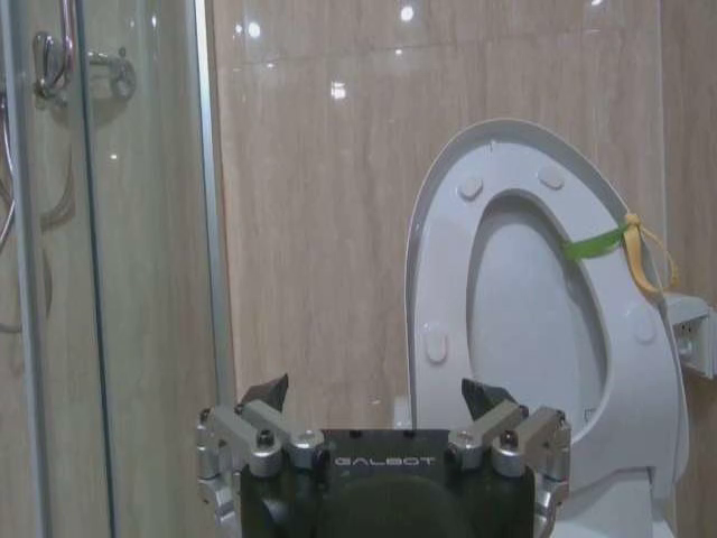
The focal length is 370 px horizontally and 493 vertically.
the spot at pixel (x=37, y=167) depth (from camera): 44 cm
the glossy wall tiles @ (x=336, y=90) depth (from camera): 88 cm
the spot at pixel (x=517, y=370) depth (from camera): 58 cm
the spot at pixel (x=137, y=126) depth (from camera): 63 cm
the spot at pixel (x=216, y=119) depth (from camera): 88 cm
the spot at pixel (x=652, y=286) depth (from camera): 51 cm
